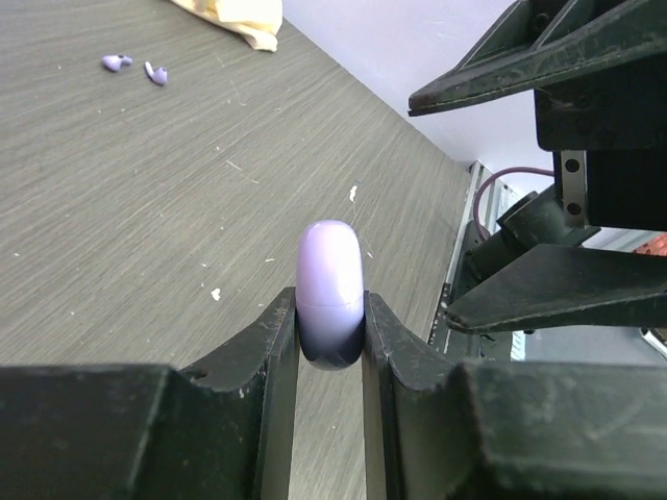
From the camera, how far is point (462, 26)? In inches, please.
25.4 in
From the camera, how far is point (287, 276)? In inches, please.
14.4 in
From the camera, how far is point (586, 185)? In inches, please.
6.8 in
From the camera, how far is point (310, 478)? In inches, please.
10.8 in
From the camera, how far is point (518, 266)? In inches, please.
6.6 in
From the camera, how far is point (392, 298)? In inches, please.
16.6 in
